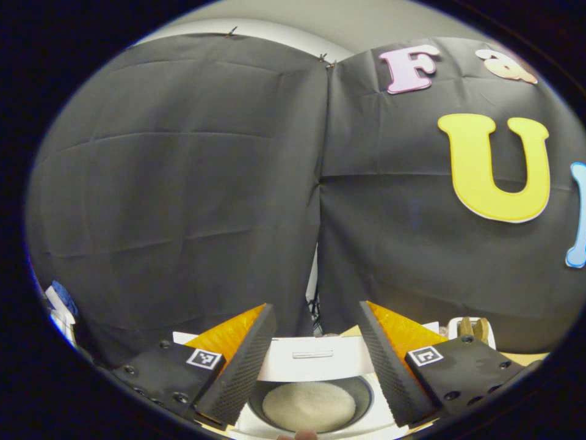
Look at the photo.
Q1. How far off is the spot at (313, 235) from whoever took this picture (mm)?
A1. 691 mm

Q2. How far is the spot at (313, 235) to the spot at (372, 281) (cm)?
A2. 27.4 cm

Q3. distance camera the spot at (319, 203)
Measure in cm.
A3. 74.0 cm

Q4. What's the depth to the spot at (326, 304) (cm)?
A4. 77.3 cm

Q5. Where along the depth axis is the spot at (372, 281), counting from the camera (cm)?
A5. 57.1 cm

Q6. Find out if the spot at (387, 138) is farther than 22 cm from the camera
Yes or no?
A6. yes

